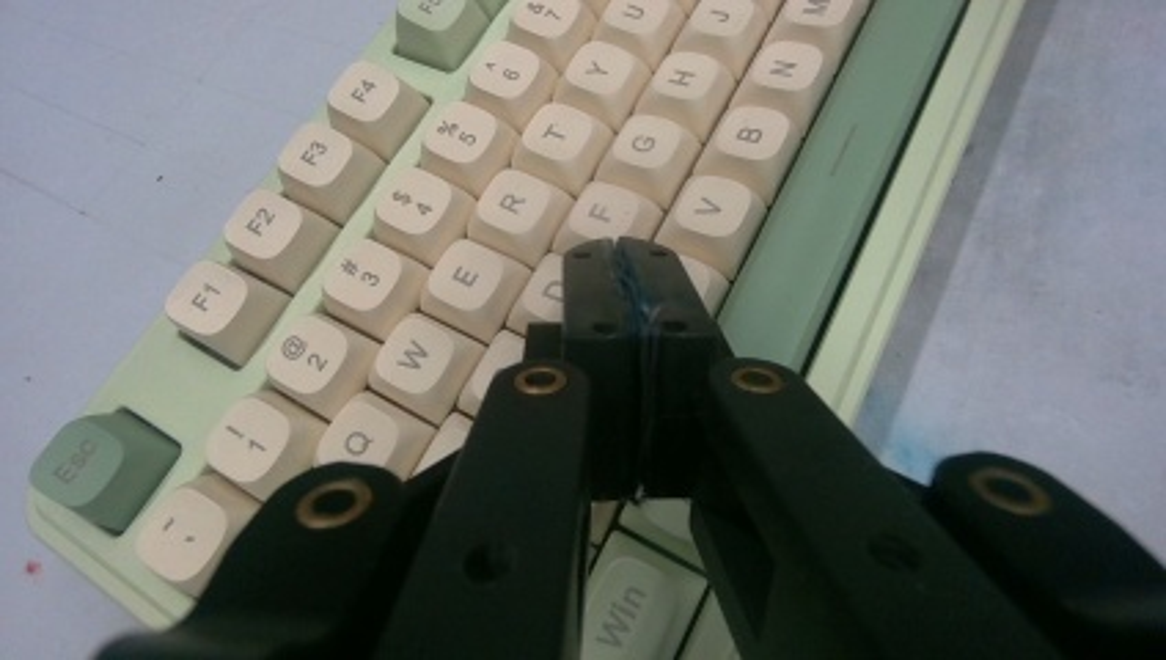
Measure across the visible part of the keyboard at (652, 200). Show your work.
True span ≈ 19.3 cm
Edge pixels: (122, 362), (980, 101)
Span in the image = √((980 − 122)² + (362 − 101)²) = 897 px
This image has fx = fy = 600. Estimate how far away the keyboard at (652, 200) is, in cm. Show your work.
Distance = focal length × true span / span in the image = 600 × 19.3 / 897 = 12.9 cm
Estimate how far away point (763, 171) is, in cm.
11.8
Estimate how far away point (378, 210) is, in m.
0.124
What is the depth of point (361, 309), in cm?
11.7
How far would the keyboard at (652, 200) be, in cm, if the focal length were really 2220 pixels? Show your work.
Distance = focal length × true span / span in the image = 2220 × 19.3 / 897 = 47.8 cm
